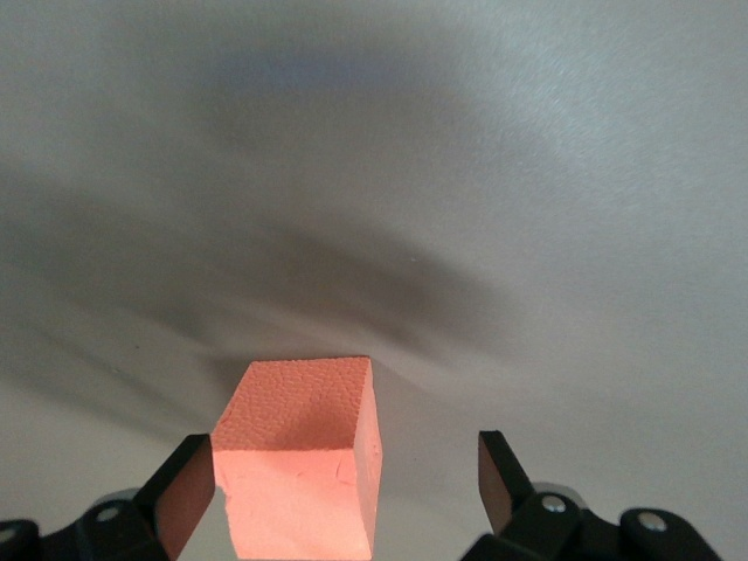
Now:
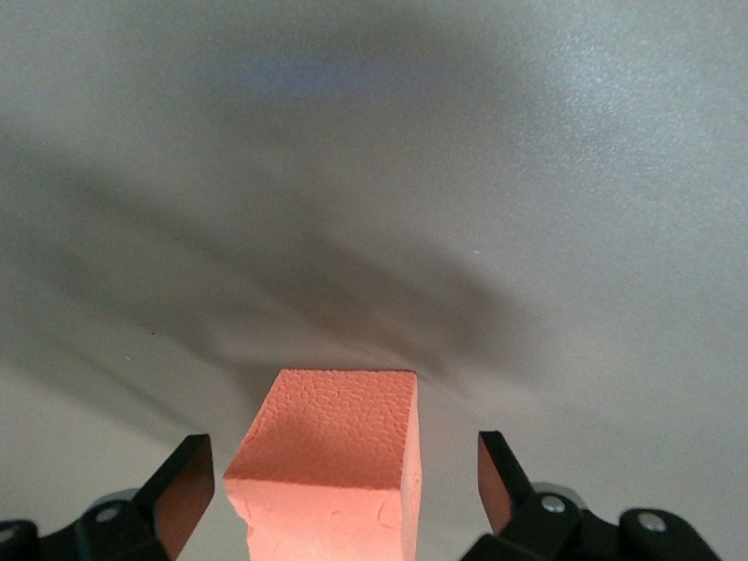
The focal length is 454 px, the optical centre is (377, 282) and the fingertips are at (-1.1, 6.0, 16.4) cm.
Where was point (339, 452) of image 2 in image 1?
[302, 424]
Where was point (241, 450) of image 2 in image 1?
[217, 429]
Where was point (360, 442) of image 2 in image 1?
[320, 415]
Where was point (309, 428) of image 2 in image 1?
[276, 407]
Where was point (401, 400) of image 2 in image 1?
[356, 379]
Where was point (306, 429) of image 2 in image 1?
[274, 408]
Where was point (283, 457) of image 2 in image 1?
[254, 432]
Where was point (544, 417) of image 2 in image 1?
[507, 393]
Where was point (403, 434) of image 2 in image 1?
[357, 406]
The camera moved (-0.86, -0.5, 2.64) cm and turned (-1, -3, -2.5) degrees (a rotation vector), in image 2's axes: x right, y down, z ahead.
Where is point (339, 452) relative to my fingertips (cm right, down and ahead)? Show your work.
In image 1: (302, 424)
Lens distortion: small
Corrected for the turn = (302, 424) rotated by (1, 3, 2.5) degrees = (321, 411)
Shift in y = 411 - 452 = -41 px
Pixels from centre = 411 - 282 = 129 px
Depth = (focal length · move down - pixels from centre · move ahead) / shift = (454 · (-0.5) - 129 · 2.64) / (-41) = (-227 - 340.56) / (-41) = -567.56 / (-41) = 13.8 cm
Right of the camera = (x - centre x) · depth / focal length = (339 - 377) · 13.8 / 454 = -1.2 cm
Down from the camera = (y - centre y) · depth / focal length = (452 - 282) · 13.8 / 454 = 5.2 cm
From the fingertips = (right, down, depth) - fingertips = (-1.2, 5.2, 13.8) - (-1.1, 6.0, 16.4) = (-0.1, -0.8, -2.6) cm
If I closed now, would that point be between the fingertips? maybe
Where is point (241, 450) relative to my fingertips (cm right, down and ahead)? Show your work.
In image 1: (217, 429)
Lens distortion: small
Corrected for the turn = (217, 429) rotated by (1, 3, 2.5) degrees = (238, 411)
Shift in y = 411 - 450 = -39 px
Pixels from centre = 411 - 282 = 129 px
Depth = (focal length · move down - pixels from centre · move ahead) / shift = (454 · (-0.5) - 129 · 2.64) / (-39) = (-227 - 340.56) / (-39) = -567.56 / (-39) = 14.6 cm
Right of the camera = (x - centre x) · depth / focal length = (241 - 377) · 14.6 / 454 = -4.4 cm
Down from the camera = (y - centre y) · depth / focal length = (450 - 282) · 14.6 / 454 = 5.4 cm
From the fingertips = (right, down, depth) - fingertips = (-4.4, 5.4, 14.6) - (-1.1, 6.0, 16.4) = (-3.3, -0.6, -1.8) cm
If I closed now, would that point be between the fingertips? maybe
